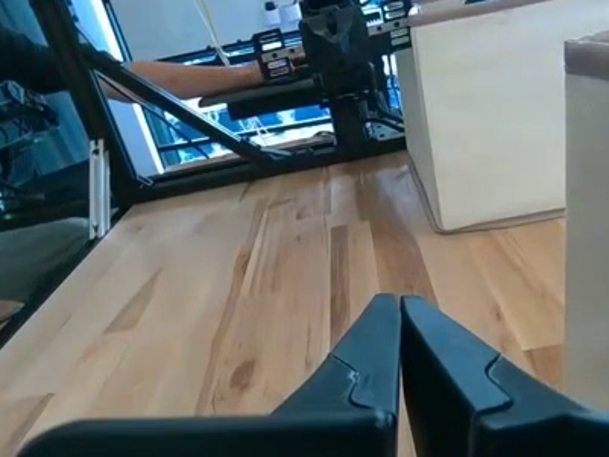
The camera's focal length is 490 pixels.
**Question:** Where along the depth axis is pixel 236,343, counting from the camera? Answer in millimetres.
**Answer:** 409 mm.

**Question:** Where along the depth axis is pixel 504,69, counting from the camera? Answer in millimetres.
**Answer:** 393 mm.

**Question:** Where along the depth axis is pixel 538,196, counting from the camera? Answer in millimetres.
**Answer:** 448 mm.

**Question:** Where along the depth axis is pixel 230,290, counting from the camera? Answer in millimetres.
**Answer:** 489 mm.

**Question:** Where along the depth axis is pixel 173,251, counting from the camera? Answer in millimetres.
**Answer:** 614 mm.

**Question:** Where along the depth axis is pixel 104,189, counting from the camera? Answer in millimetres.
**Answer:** 756 mm.

